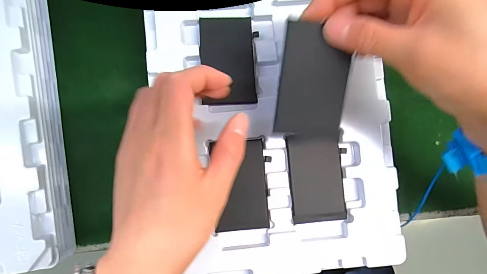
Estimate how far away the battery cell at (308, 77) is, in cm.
20.6
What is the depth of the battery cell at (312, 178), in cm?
26.8
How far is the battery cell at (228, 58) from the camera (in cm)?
26.8
